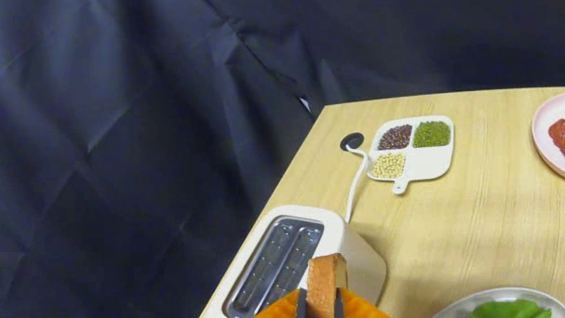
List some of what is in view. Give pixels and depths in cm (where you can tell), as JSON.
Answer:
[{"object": "table", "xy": [536, 230], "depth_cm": 28.8}, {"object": "round dark port", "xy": [352, 142], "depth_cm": 65.7}, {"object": "toaster", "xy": [299, 267], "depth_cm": 28.4}, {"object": "cord", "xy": [356, 178]}]

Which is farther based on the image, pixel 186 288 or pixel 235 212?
pixel 235 212

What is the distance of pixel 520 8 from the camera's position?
1.277 feet

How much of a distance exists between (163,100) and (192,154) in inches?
8.68

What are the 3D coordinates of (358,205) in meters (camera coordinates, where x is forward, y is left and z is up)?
(0.519, -0.133, -0.093)

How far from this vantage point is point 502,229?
0.325m

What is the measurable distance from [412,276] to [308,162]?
400mm

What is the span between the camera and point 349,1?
664 millimetres

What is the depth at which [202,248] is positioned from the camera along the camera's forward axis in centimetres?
95.7

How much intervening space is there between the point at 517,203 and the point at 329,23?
71.6cm

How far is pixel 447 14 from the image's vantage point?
0.526m

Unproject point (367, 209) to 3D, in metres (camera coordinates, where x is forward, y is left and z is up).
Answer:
(0.502, -0.144, -0.100)

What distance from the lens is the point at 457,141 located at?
48.4 centimetres

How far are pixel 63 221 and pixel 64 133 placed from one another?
275 mm

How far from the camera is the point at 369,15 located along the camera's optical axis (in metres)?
0.671

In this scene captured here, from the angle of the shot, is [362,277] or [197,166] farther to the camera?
[197,166]

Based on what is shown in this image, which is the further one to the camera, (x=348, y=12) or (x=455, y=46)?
(x=348, y=12)

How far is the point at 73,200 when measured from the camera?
0.702m
